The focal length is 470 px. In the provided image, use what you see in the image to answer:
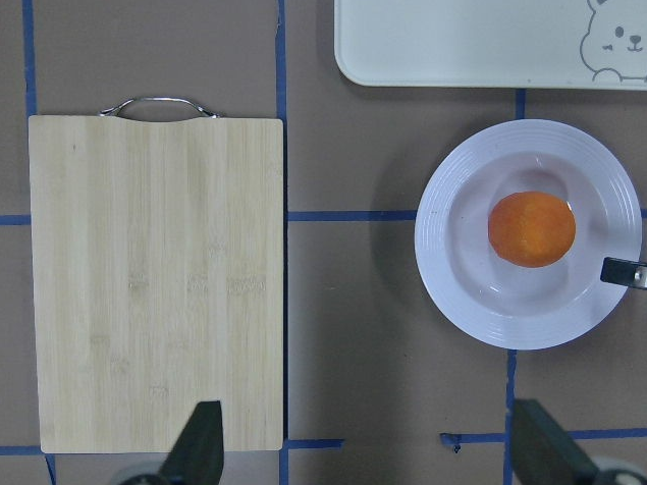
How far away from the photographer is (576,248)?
47.8 cm

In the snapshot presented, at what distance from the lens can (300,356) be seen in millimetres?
484

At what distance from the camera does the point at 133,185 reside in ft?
1.464

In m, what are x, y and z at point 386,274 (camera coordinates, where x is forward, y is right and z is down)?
(0.481, 0.065, 0.033)

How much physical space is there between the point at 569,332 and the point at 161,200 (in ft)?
1.379

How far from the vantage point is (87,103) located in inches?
17.84

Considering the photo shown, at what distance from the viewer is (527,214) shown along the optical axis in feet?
1.369

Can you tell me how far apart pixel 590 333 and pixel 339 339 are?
10.51 inches

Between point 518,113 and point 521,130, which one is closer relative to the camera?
point 521,130

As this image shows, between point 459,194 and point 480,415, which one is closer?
point 459,194

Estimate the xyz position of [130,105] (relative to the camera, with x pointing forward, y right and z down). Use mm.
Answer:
(454, -185, -132)

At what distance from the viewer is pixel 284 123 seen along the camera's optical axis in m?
0.464

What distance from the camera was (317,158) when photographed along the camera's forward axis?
468mm

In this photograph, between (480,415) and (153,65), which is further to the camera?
(480,415)

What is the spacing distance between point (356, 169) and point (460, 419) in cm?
28.5

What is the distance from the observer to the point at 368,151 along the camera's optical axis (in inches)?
18.49

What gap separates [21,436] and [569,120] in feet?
2.105

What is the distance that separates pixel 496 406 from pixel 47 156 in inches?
20.18

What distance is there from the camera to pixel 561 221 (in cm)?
41.7

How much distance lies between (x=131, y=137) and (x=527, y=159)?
0.378 meters

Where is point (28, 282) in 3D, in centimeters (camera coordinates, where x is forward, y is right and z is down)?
(46.5, -29.1, 4.0)
